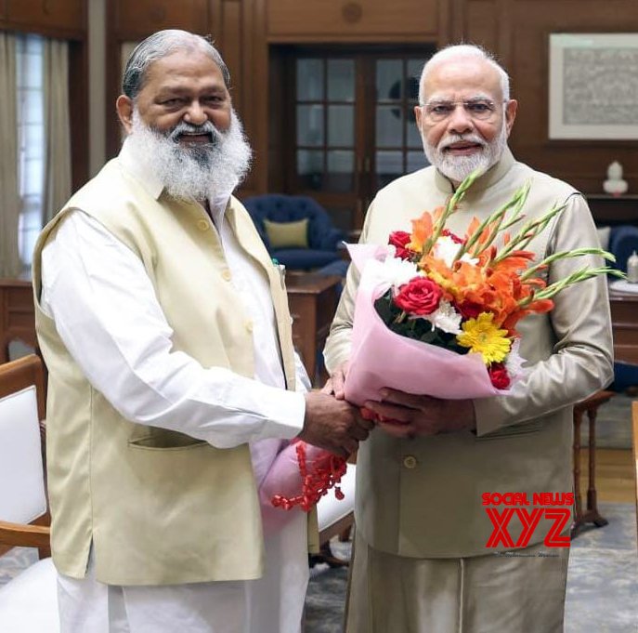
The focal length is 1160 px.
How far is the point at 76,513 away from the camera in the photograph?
2.12 m

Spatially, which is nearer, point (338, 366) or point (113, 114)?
point (338, 366)

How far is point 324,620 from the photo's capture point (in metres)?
4.01

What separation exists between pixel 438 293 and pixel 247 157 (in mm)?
596

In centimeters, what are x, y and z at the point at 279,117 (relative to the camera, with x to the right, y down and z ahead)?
(-40, -198, 1162)

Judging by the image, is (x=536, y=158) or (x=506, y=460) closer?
(x=506, y=460)

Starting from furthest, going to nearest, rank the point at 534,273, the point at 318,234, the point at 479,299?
the point at 318,234, the point at 534,273, the point at 479,299

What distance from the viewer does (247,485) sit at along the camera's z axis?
2.13 m

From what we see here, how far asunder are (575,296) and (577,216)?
17cm

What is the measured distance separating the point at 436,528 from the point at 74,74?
958 cm

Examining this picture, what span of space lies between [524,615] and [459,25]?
9174 mm

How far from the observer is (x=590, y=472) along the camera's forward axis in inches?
195

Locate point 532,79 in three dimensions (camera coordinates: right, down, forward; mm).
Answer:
(1995, -2212, 10883)

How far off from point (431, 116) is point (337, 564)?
96.4 inches

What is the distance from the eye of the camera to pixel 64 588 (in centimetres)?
217

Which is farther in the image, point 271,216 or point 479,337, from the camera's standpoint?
point 271,216

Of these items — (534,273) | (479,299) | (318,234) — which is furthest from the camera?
(318,234)

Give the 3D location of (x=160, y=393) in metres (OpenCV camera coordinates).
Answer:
(-0.27, 0.13, 1.97)

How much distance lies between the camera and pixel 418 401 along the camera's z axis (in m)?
2.15

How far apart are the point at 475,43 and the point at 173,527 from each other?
30.9ft

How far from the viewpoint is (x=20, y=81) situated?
1019 cm

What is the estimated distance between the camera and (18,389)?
312cm

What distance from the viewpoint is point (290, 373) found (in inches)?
91.6
